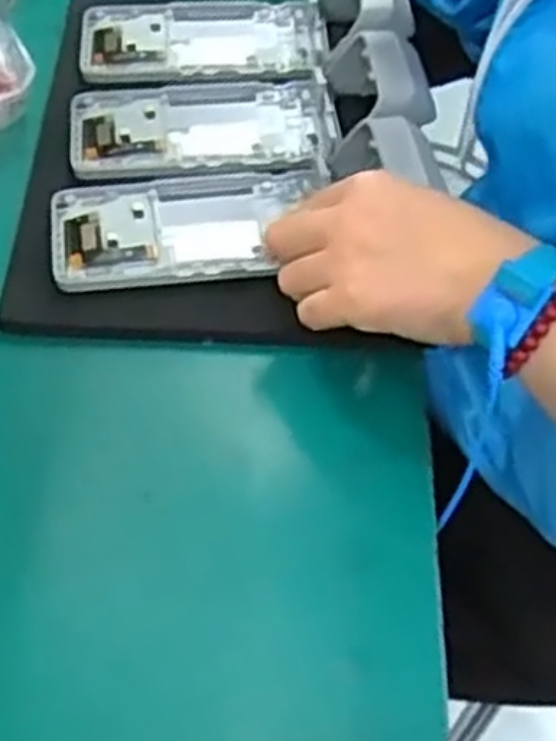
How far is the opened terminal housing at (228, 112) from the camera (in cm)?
61.2
